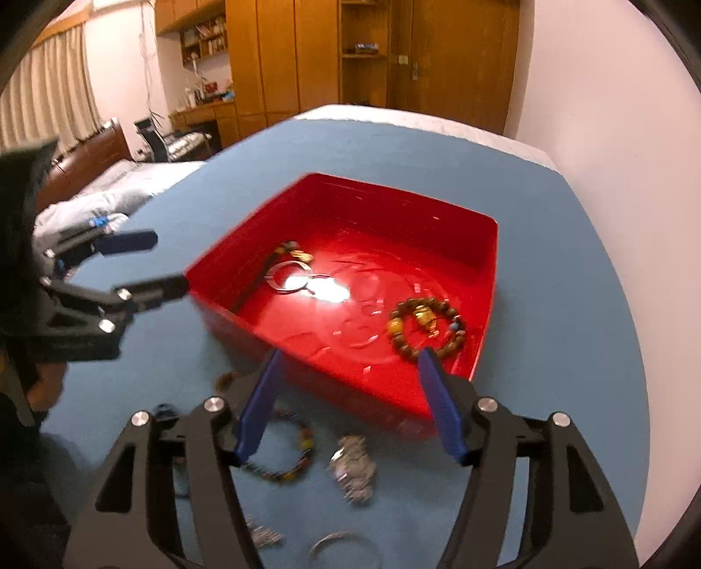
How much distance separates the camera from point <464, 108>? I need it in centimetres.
Close to 184.9 cm.

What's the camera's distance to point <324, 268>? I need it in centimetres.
I'd say 31.1 cm.

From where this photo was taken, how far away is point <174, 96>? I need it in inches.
Its depth is about 83.0 in.

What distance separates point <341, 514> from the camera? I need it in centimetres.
That's 14.4 cm.

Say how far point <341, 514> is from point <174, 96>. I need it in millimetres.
That's roughly 3851 mm.

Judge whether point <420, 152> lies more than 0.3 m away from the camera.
Yep

